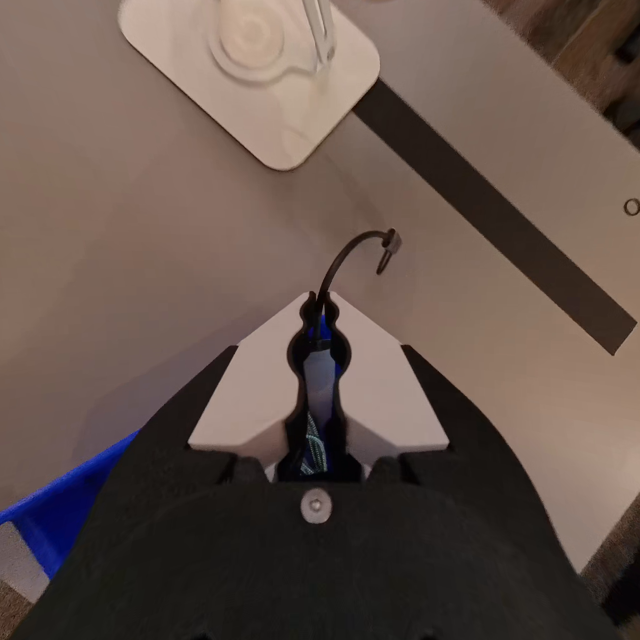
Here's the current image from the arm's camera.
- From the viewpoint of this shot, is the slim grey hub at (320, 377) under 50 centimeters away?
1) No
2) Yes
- 2)
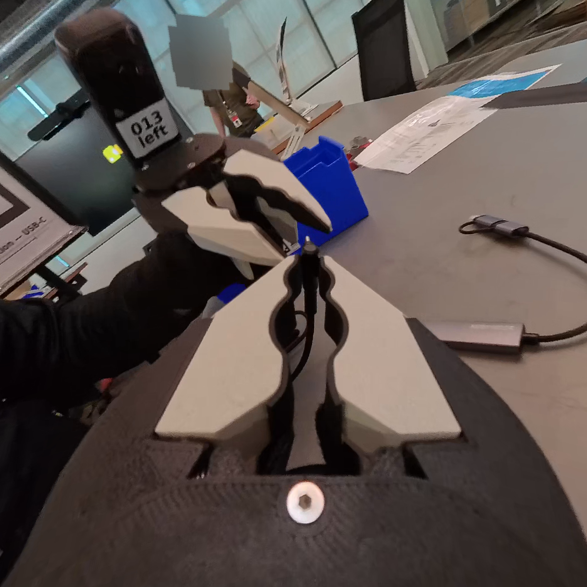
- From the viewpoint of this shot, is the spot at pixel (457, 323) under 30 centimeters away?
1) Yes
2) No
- 1)
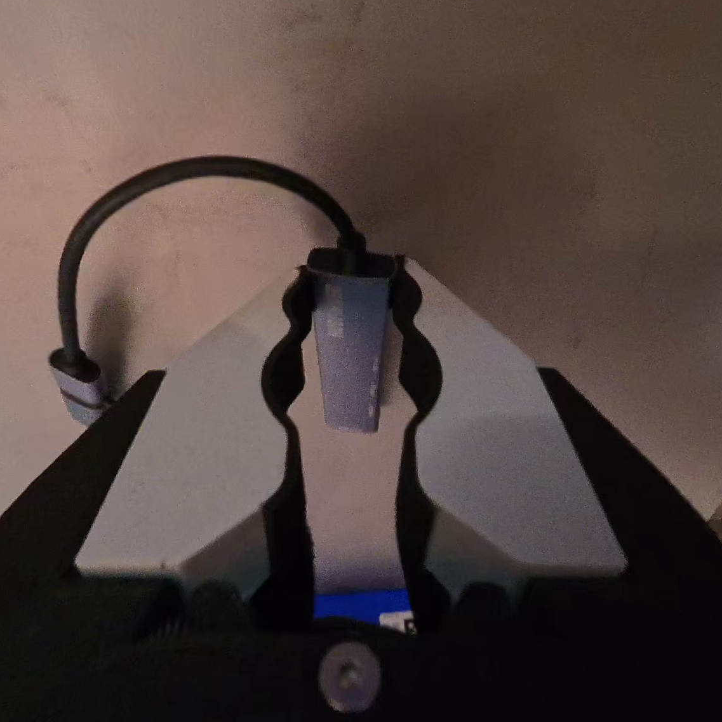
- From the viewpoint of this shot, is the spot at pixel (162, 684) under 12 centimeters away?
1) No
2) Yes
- 2)
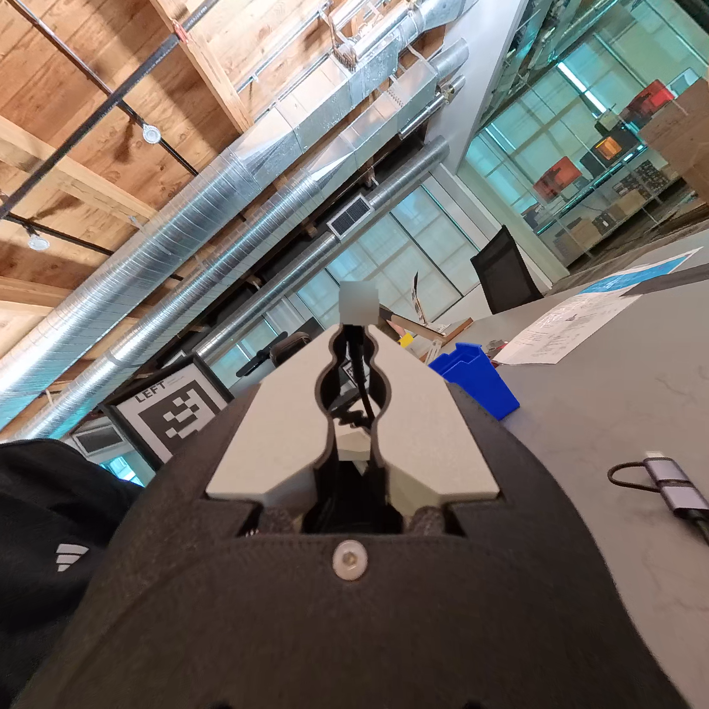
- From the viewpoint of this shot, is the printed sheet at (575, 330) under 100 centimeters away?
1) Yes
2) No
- 1)
